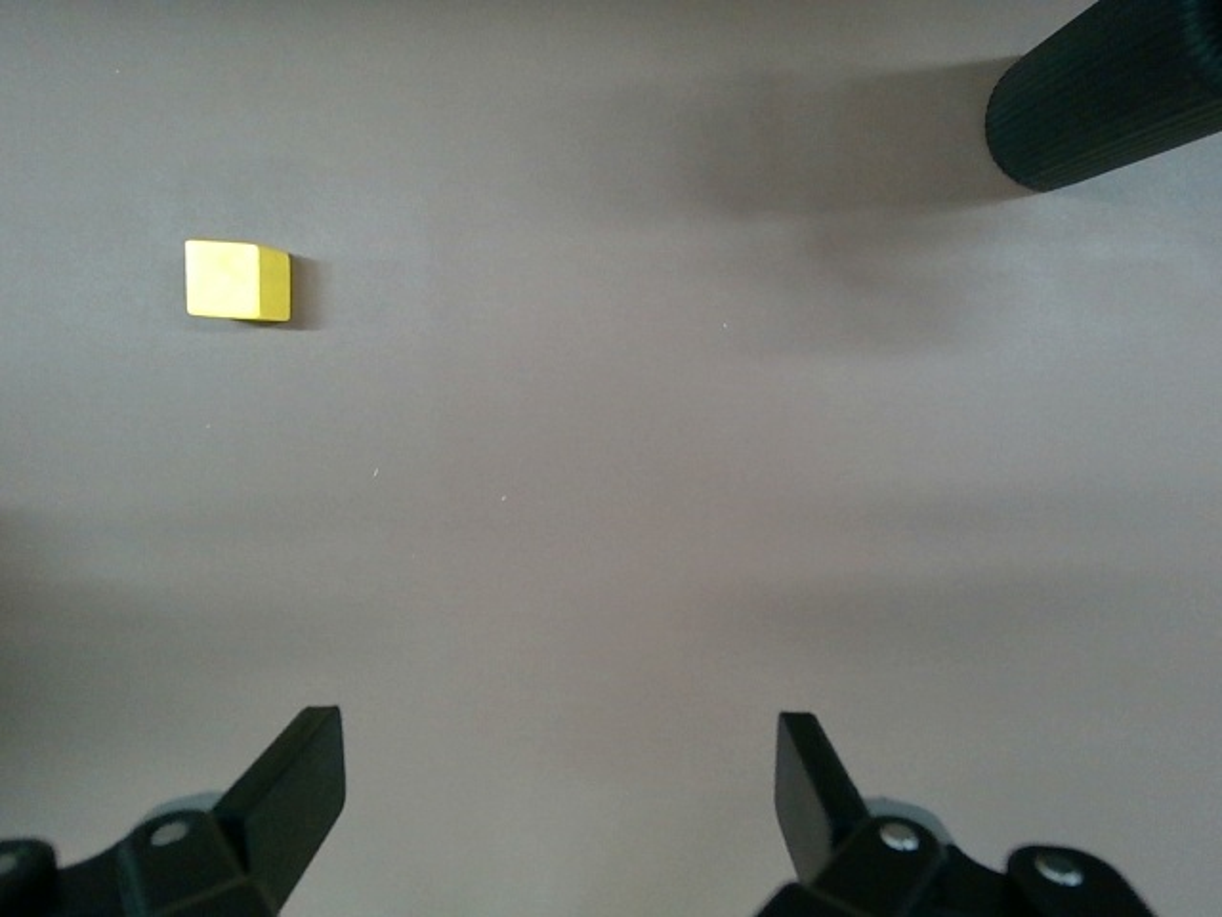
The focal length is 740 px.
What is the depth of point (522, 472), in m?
0.55
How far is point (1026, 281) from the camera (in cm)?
52.5
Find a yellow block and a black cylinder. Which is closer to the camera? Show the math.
Yellow block: pixel (235, 277), depth ≈ 48.4 cm
Black cylinder: pixel (1121, 86), depth ≈ 36.5 cm
Compare the depths: 36.5 < 48.4
Closer: black cylinder
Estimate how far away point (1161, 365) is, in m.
0.53
